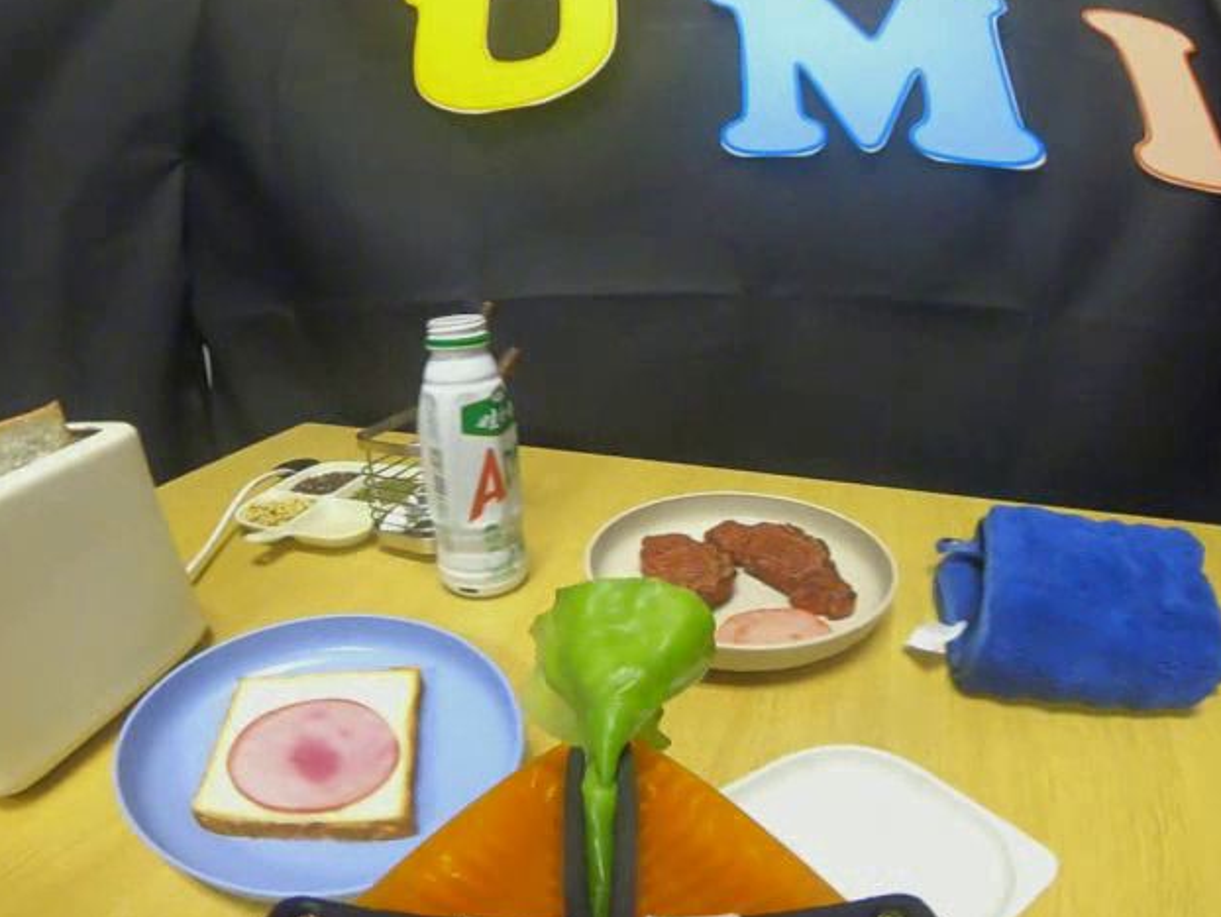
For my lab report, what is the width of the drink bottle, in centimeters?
6.1 cm
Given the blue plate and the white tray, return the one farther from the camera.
The blue plate
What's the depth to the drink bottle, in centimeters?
39.0 cm
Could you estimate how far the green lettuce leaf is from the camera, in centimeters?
14.7 cm
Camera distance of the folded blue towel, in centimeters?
26.7 cm
